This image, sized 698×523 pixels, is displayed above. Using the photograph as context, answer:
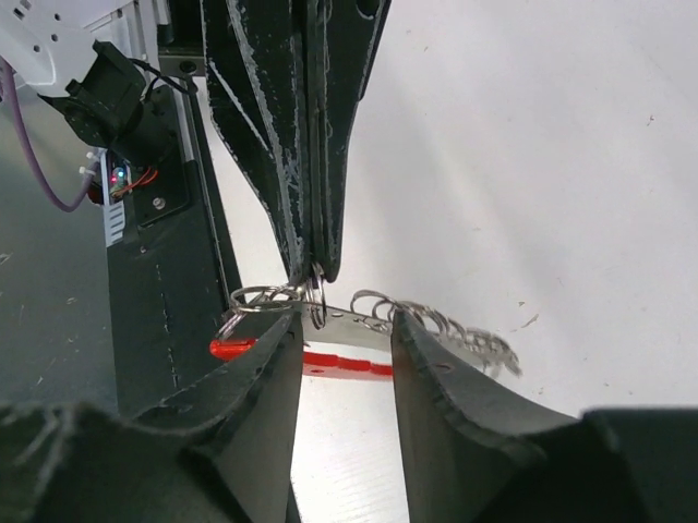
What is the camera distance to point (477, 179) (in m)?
0.444

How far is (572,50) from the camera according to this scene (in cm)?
46.7

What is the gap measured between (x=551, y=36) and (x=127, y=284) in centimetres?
52.0

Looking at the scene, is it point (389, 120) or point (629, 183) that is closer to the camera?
point (629, 183)

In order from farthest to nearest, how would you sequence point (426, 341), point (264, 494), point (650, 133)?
point (650, 133) > point (426, 341) > point (264, 494)

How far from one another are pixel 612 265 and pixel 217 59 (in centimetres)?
34.9

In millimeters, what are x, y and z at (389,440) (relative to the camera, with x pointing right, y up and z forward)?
(33, -145, 378)

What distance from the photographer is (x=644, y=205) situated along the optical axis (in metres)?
0.391

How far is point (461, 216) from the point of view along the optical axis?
0.434 metres

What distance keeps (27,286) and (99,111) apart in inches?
9.50

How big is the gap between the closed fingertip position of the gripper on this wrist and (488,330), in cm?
26.9

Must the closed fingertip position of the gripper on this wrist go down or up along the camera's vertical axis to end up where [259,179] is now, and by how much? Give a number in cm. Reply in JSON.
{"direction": "up", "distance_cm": 4.8}

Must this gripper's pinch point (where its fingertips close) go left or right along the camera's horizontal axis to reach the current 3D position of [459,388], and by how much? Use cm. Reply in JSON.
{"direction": "right", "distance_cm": 2.1}

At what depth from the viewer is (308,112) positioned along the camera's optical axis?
133mm

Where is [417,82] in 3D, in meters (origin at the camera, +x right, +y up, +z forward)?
(0.073, 0.193, 0.507)

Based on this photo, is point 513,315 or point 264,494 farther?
point 513,315

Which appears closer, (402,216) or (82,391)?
(402,216)

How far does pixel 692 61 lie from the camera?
427mm

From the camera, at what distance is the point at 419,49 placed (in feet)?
1.716

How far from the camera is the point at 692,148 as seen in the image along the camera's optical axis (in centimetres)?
39.7

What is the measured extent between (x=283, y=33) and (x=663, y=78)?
1.460ft

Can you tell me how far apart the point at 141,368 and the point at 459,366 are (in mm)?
447

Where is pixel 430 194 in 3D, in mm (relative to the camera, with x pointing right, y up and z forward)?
(78, 64, 452)

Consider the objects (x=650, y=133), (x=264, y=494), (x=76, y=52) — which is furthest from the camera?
(x=76, y=52)

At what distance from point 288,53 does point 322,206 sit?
42 mm

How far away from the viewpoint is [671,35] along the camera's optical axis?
443 mm

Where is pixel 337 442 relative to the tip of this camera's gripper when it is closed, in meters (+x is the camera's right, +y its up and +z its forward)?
(-0.009, -0.132, 0.240)
